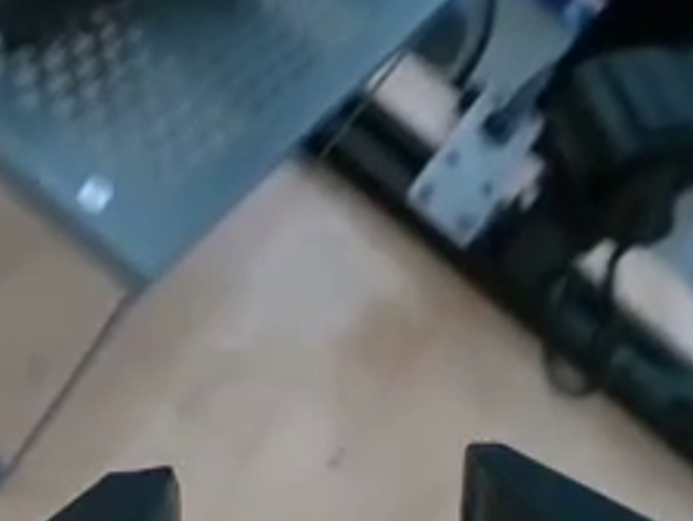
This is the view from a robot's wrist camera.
Find the real distance, not the image one, between the spot at pixel (220, 69) and the spot at pixel (56, 500). Answer in centimetres. Return JSON. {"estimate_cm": 18.5}
Measure how far the spot at pixel (605, 488) and the spot at pixel (555, 460) are from each other. Answer in centimetres. Return JSON. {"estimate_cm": 3.5}
What is the distance between the camera and the spot at pixel (220, 69)? Answer in centimetres. Return JSON. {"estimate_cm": 36.9}
What's the depth to the spot at pixel (555, 460)? Answer in centimetres. Return JSON. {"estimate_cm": 58.1}
how far is the spot at pixel (682, 66) from the spot at pixel (53, 38) in real life
Answer in centimetres. Return JSON. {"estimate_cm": 38.4}
Quick one: the spot at pixel (682, 66) or the spot at pixel (53, 38), which is farther out from the camera? Return JSON. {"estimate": "spot at pixel (682, 66)"}
